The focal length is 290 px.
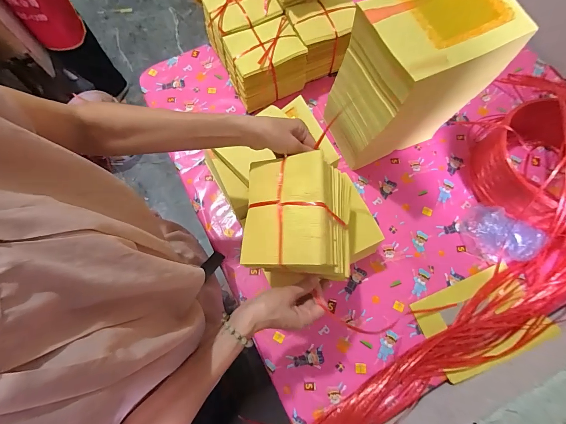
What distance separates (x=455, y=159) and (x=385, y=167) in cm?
17.2

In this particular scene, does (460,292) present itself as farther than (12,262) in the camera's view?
Yes

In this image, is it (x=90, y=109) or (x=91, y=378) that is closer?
(x=91, y=378)

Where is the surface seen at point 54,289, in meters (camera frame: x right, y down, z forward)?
(-0.159, 0.054, 0.202)

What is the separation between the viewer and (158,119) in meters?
0.38

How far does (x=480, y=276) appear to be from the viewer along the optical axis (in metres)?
0.62

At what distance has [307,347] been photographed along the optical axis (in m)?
0.59

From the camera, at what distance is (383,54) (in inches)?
17.32

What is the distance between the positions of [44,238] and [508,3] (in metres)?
0.66

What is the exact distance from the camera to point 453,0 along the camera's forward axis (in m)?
0.45

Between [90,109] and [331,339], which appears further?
[331,339]

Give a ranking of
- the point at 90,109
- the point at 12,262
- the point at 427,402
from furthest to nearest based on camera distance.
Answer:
the point at 427,402 → the point at 90,109 → the point at 12,262

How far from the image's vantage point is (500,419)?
0.44 m

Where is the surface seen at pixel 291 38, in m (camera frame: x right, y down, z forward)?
(0.019, -0.393, 0.656)

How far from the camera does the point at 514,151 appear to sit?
0.71 m

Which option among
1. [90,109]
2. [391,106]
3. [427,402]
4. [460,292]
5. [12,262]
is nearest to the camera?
[12,262]

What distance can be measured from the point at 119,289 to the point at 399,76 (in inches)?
17.83

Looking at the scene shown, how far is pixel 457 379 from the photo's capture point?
55.8 cm

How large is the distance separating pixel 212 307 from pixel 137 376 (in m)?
0.22

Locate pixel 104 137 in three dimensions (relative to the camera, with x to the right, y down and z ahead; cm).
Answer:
(-22.9, -9.6, 37.1)

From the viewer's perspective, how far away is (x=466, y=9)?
1.458 feet

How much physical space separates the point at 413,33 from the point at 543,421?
2.016ft

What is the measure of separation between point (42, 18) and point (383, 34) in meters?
1.39
